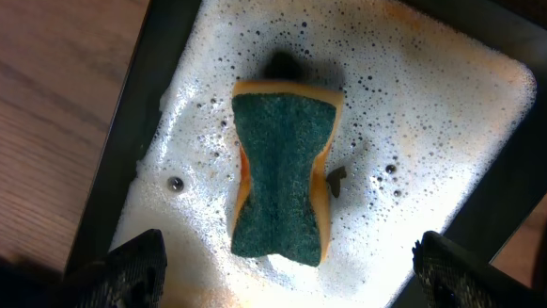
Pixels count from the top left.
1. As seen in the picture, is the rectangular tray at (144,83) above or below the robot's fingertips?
above
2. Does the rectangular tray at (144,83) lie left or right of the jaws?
left
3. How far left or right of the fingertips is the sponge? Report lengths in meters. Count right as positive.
-0.002
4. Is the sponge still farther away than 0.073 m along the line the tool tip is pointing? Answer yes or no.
no
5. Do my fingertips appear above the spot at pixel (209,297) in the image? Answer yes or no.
yes
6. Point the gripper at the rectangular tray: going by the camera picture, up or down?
up
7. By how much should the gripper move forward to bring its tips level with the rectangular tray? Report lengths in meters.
0.080
